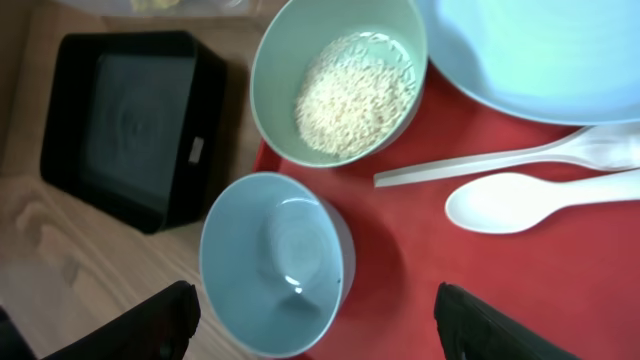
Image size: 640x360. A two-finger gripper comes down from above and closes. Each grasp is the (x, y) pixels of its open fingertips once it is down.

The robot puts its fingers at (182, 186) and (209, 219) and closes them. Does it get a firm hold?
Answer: Yes

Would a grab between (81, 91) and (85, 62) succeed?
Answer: No

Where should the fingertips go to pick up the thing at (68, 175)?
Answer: [[142, 71], [152, 23]]

